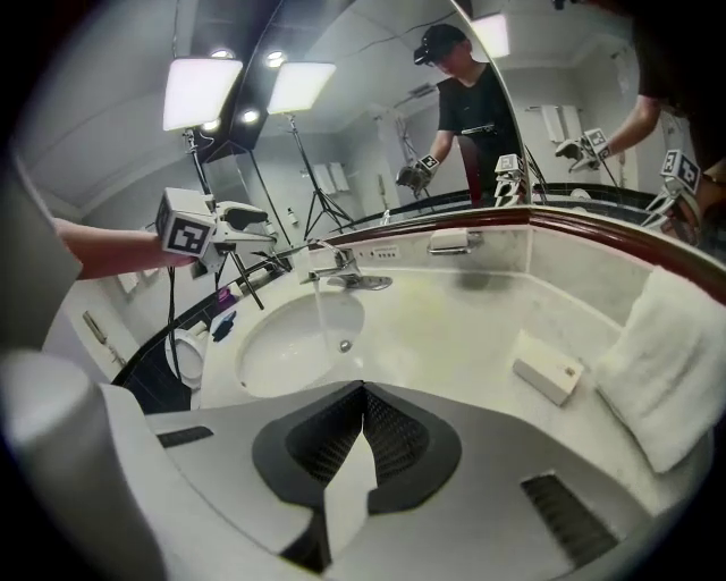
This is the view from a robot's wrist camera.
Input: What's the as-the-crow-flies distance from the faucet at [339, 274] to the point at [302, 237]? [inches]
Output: 56.6
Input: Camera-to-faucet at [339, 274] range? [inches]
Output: 19.1
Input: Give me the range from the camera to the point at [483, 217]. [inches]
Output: 10.9
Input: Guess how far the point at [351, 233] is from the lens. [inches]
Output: 22.1
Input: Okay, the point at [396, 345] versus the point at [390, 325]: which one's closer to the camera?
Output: point at [396, 345]
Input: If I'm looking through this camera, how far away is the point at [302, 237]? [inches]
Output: 66.3
